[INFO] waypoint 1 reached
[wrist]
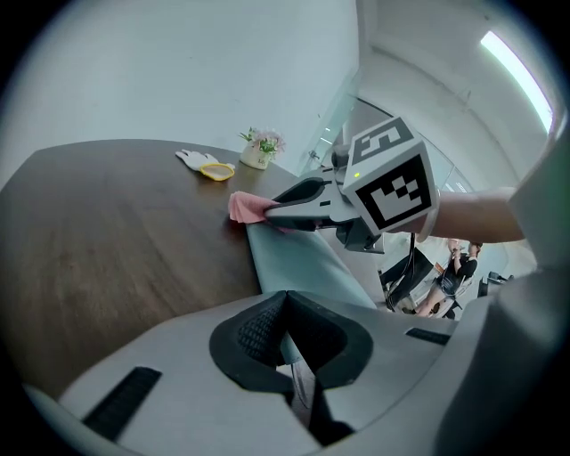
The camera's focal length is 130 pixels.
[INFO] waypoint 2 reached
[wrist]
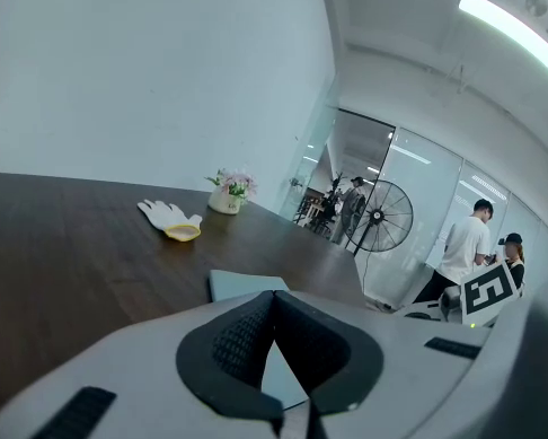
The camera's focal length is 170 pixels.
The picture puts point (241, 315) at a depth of 78 mm.
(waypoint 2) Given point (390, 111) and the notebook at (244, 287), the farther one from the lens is point (390, 111).
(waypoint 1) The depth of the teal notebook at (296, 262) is 166 mm.
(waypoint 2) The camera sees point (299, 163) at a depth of 2077 mm.
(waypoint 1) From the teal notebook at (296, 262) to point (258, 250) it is 49 mm.
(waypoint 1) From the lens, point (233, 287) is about 119 mm away.
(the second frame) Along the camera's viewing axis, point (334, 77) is 1902 mm out.
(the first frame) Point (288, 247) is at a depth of 183 mm.
